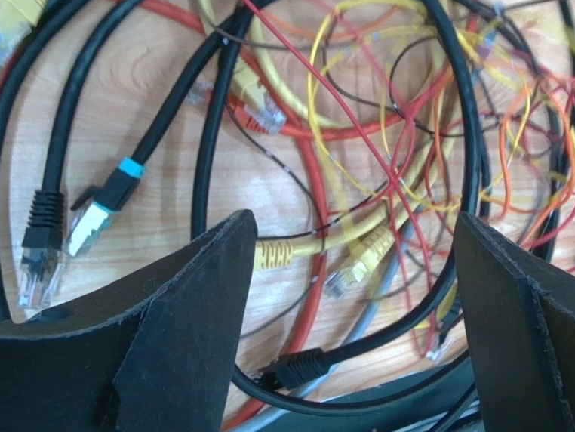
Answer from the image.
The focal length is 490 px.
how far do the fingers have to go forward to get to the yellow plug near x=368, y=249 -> Something like 45mm.
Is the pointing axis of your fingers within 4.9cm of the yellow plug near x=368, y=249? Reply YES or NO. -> NO.
